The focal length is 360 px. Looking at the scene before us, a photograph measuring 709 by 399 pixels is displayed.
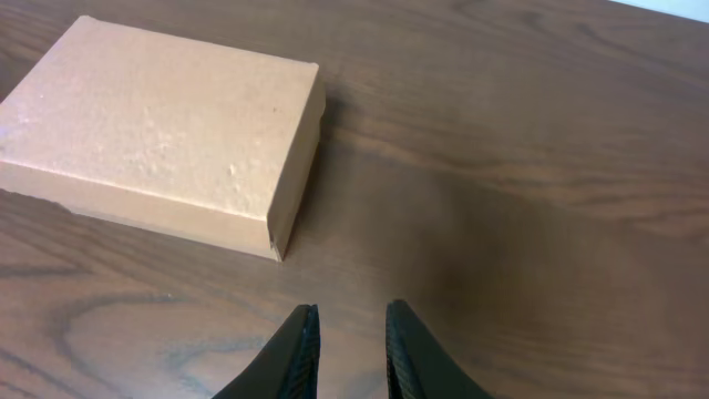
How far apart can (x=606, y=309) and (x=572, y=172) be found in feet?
0.45

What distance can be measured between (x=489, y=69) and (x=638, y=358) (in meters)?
0.32

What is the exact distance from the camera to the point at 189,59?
0.26 metres

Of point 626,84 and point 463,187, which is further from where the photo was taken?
point 626,84

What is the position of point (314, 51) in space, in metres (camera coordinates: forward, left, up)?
(0.416, 0.043, 0.170)

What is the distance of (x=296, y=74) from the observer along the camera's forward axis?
0.27m

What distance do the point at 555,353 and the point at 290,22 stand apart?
43.9cm

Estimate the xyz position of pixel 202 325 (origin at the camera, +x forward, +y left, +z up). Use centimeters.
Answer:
(28.3, 11.8, -10.1)

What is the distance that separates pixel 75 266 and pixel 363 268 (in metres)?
0.24

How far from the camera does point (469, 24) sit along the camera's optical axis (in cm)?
45.4

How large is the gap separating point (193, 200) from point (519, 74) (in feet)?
1.28

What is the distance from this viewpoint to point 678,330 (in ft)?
1.00

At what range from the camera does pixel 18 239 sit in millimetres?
301

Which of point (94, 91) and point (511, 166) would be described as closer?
point (94, 91)

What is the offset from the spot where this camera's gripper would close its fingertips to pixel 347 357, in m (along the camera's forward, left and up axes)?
(0.185, 0.003, -0.090)

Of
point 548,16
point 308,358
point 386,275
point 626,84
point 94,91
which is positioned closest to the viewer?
point 308,358

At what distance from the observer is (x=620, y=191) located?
14.30 inches

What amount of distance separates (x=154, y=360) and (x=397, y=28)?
0.43 m

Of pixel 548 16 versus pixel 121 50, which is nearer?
pixel 121 50

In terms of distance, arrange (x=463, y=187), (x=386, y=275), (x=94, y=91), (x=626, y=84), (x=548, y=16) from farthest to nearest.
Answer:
1. (x=548, y=16)
2. (x=626, y=84)
3. (x=463, y=187)
4. (x=386, y=275)
5. (x=94, y=91)

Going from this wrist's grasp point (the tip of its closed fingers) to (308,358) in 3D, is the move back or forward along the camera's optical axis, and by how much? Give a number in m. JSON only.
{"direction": "back", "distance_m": 0.021}

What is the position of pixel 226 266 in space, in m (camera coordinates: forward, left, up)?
(0.304, 0.106, -0.058)

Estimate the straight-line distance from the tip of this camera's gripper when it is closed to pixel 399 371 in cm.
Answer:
2.1

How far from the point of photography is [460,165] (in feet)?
1.19

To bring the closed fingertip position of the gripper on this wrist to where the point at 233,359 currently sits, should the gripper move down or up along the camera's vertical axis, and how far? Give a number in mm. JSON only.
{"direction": "down", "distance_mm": 89}

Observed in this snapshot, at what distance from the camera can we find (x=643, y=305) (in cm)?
31.4

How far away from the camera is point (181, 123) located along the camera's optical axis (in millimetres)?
238
